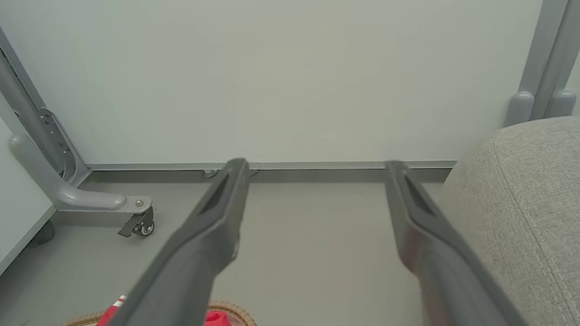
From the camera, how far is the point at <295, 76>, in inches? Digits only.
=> 24.3
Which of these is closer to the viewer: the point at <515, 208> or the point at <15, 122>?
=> point at <515, 208>
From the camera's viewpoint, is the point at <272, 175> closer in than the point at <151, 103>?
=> Nope.
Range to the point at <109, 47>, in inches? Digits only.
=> 24.9
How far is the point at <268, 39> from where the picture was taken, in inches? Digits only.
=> 22.9
